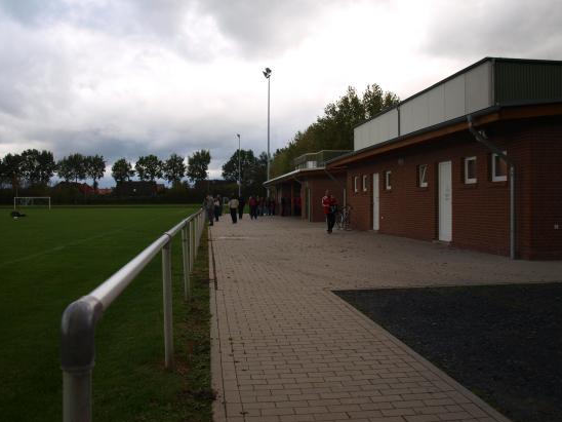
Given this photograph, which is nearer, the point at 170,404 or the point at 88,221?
the point at 170,404

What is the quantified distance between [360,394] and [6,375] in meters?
2.89

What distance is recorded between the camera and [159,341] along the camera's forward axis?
5816 mm

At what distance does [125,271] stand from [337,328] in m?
4.00

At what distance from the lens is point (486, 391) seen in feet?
14.5

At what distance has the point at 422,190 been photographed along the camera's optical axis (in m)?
17.9

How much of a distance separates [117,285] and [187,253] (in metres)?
6.37

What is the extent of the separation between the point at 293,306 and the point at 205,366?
2759 mm

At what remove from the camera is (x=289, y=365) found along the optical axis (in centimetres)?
508

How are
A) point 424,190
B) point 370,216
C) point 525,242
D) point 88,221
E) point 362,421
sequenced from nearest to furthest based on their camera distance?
point 362,421 → point 525,242 → point 424,190 → point 370,216 → point 88,221

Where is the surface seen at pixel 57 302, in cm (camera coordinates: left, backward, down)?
(314, -831, 129)

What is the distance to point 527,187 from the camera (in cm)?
1229

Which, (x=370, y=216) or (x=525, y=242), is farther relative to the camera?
(x=370, y=216)

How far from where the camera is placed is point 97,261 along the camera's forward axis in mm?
13555

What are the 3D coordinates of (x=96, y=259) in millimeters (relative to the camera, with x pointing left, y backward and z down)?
(4363, -14006, 1143)

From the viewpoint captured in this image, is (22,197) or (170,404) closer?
(170,404)

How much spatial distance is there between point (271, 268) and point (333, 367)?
6758mm

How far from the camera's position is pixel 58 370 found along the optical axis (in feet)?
16.5

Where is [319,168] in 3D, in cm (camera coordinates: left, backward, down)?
(-199, -3090, -218)

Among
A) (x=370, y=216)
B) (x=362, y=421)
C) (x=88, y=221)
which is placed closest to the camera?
(x=362, y=421)

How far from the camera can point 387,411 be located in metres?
3.99

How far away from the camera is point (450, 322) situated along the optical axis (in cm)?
667

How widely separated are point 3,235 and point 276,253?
1320cm
